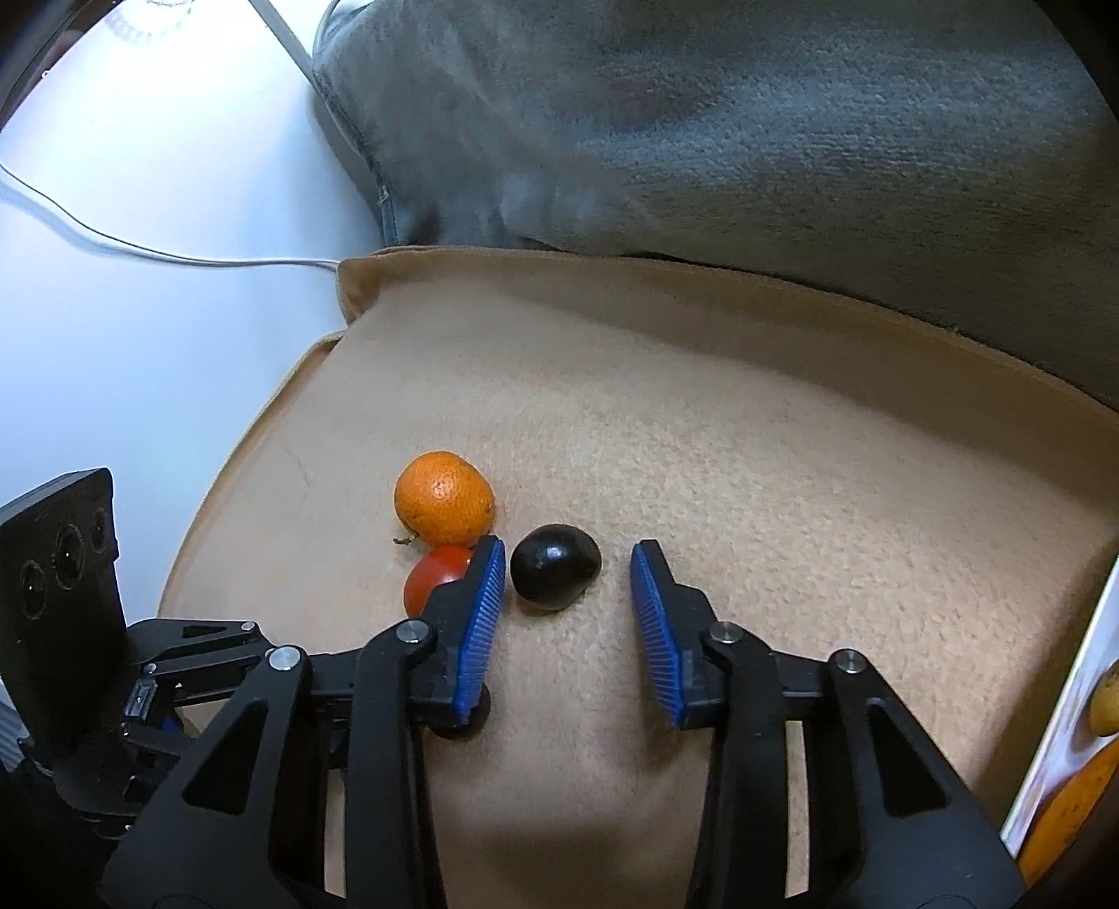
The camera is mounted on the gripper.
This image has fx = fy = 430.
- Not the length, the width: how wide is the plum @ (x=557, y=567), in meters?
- About 0.024 meters across.
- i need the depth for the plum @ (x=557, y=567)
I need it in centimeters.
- That's 11.8 centimeters.
